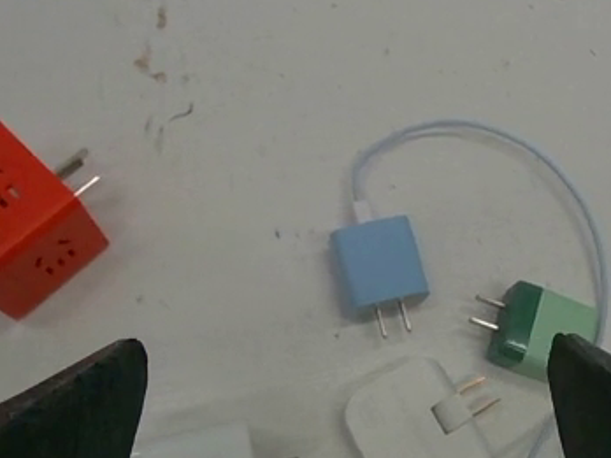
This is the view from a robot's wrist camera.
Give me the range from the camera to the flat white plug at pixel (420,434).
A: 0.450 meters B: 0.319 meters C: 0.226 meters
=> B: 0.319 meters
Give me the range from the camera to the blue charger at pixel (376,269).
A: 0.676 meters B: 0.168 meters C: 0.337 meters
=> C: 0.337 meters
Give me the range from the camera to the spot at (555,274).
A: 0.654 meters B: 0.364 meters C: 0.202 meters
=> B: 0.364 meters
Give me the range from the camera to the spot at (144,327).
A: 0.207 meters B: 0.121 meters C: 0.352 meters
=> C: 0.352 meters
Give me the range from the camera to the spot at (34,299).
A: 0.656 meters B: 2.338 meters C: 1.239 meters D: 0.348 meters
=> D: 0.348 meters
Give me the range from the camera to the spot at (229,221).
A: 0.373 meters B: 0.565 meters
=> A: 0.373 meters
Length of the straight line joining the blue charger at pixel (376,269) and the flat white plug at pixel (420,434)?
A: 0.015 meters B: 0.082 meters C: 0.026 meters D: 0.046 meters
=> B: 0.082 meters
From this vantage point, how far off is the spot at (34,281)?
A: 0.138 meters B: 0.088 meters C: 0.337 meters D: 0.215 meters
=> C: 0.337 meters
